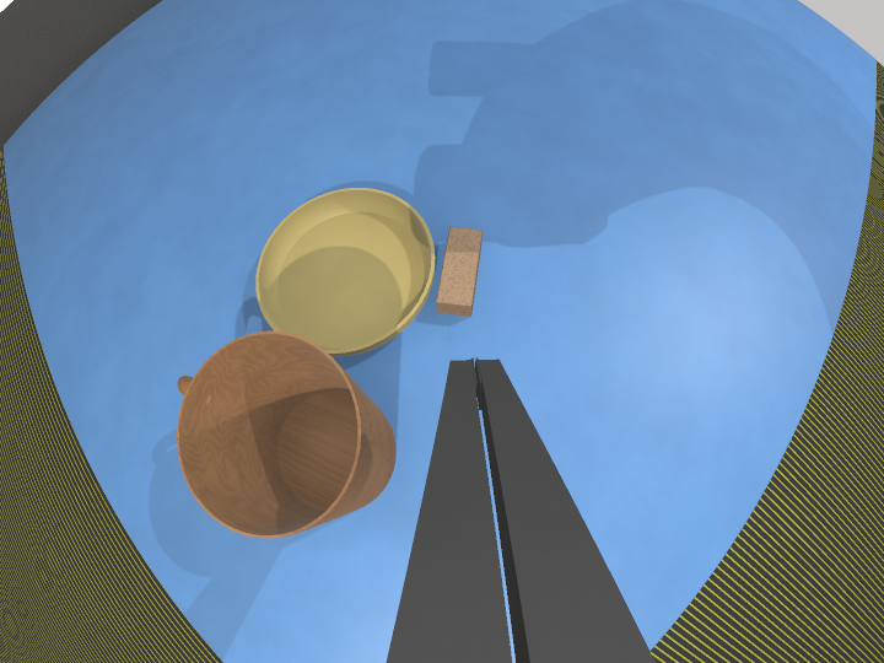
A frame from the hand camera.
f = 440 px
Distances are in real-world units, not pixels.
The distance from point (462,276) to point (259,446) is 17.1 cm.
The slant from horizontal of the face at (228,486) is 88°.
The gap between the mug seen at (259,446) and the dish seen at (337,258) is 1.8 cm.
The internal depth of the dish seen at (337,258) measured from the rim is 2.0 cm.
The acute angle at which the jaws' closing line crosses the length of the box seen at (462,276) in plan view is 80°.
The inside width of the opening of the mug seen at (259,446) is 8.9 cm.
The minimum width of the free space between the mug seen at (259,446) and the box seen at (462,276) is 7.5 cm.
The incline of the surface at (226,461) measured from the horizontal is 88°.
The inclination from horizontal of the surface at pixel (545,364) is 0°.
